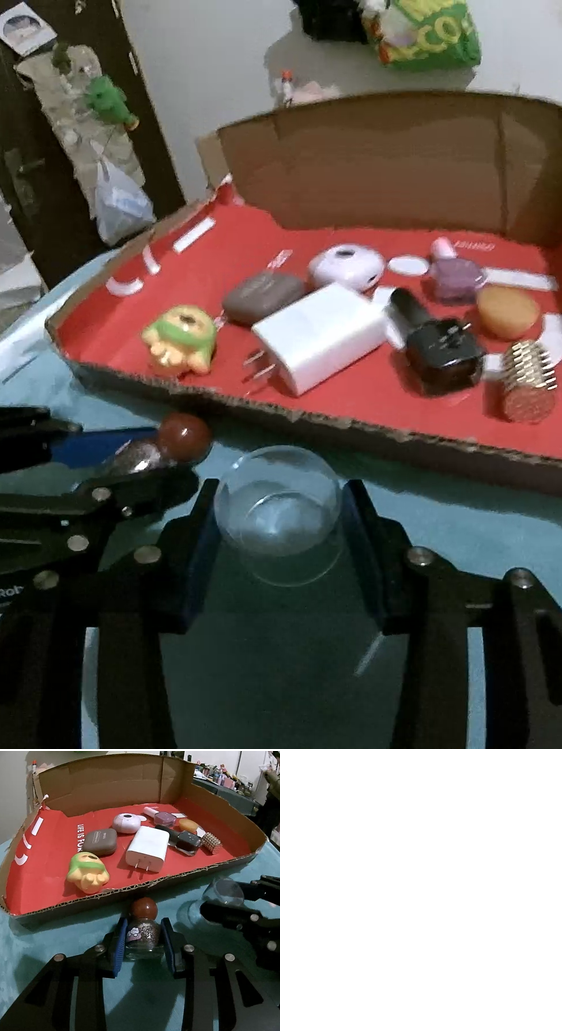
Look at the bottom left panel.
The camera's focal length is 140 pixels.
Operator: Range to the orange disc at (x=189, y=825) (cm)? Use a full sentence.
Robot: The orange disc at (x=189, y=825) is at a depth of 22.1 centimetres.
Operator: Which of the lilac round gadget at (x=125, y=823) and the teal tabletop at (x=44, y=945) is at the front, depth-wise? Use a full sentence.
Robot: Between the teal tabletop at (x=44, y=945) and the lilac round gadget at (x=125, y=823), the nearer to the camera turns out to be the teal tabletop.
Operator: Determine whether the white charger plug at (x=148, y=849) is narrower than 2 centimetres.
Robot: no
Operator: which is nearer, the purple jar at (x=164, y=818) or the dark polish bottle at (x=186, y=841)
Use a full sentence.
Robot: Of the dark polish bottle at (x=186, y=841) and the purple jar at (x=164, y=818), the one nearer the lens is the dark polish bottle.
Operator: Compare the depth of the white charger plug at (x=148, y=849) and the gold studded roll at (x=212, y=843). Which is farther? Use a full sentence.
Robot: As for the white charger plug at (x=148, y=849) and the gold studded roll at (x=212, y=843), the farther away is the gold studded roll.
